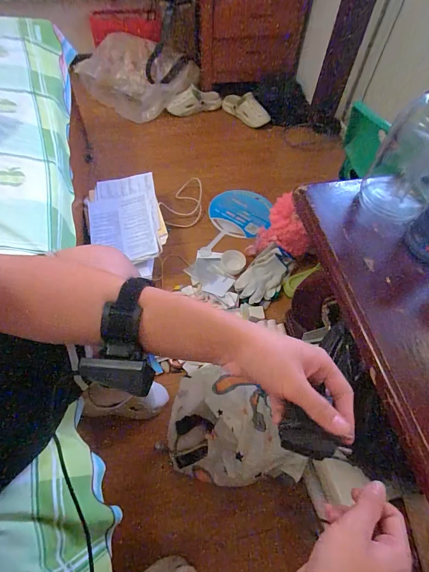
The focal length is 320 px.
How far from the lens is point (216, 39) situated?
1.45 m

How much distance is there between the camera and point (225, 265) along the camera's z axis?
114.3cm

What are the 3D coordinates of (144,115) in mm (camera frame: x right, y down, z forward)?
(-331, -797, 1552)

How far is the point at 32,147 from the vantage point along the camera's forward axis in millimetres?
804

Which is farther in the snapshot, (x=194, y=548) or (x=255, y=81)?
(x=255, y=81)

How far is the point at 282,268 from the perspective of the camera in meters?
1.09

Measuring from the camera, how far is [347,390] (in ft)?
1.00

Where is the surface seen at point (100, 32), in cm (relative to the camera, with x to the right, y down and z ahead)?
(-51.0, -112.6, 149.1)

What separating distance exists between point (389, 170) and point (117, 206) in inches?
32.46

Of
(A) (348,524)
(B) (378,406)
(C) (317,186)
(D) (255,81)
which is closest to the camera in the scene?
(A) (348,524)

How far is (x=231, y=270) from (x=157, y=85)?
1.06 m

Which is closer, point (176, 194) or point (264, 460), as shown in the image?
point (264, 460)

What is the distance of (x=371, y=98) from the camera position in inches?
57.33

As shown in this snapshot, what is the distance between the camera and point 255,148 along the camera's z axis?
1.61 meters

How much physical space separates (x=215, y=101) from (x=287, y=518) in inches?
65.99

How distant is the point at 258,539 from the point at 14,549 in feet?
1.73

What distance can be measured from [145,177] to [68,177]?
1.095ft

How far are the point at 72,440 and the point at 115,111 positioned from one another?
4.749 ft

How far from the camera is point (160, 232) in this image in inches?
42.19

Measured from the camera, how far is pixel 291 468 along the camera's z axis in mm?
716

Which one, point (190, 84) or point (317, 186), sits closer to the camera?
point (317, 186)

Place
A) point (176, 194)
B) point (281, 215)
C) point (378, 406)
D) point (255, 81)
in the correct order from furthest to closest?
point (255, 81)
point (176, 194)
point (281, 215)
point (378, 406)

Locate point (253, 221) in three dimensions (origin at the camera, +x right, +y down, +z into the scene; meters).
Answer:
(0.151, -0.248, 1.274)
